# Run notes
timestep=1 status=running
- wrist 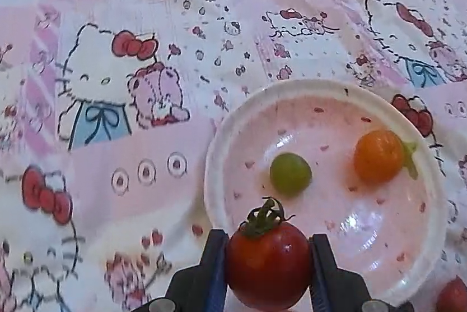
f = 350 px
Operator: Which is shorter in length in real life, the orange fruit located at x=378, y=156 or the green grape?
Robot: the green grape
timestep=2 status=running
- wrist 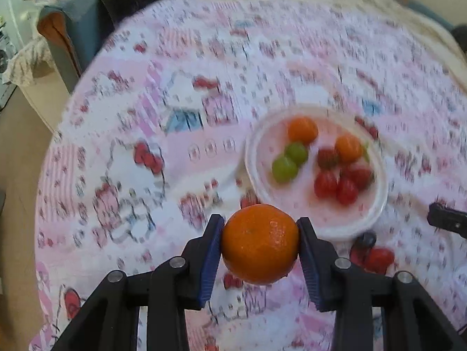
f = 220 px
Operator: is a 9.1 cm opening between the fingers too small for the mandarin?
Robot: no
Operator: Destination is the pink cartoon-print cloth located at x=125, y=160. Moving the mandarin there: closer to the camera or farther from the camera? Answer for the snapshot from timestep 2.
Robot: farther
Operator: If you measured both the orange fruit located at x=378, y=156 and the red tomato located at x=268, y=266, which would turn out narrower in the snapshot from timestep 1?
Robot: the red tomato
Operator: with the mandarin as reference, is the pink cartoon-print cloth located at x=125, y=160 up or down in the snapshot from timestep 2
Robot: up
